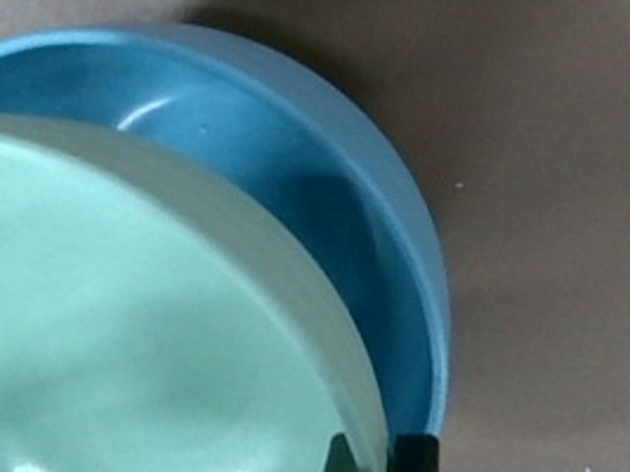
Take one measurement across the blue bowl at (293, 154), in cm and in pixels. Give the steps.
Actual span ≈ 10.5 cm
Edge pixels: (22, 35), (446, 314)
Apparent span = √((446 - 22)² + (314 - 35)²) = 508 px
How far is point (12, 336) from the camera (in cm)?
19.3
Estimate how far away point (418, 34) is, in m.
0.213
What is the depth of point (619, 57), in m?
0.205
